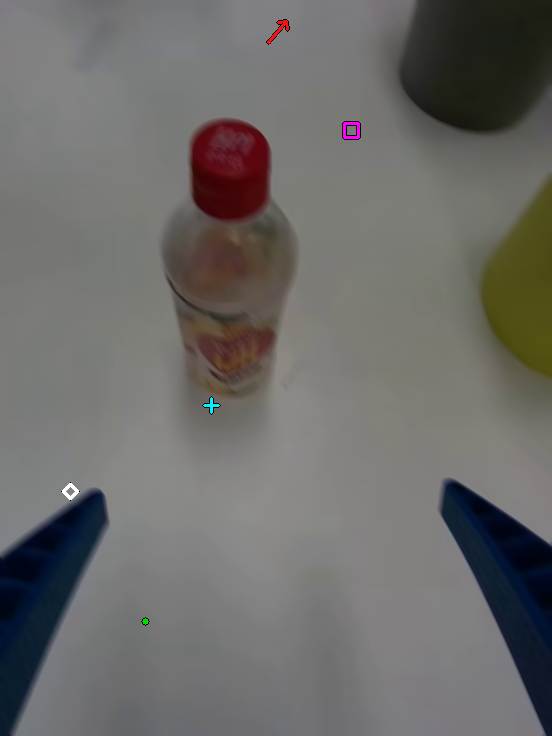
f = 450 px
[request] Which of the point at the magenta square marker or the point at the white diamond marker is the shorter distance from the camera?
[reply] The point at the white diamond marker.
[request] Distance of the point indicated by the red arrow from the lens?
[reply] 0.52 m.
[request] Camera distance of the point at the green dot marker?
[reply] 0.28 m.
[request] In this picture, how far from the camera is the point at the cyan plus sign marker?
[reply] 0.34 m.
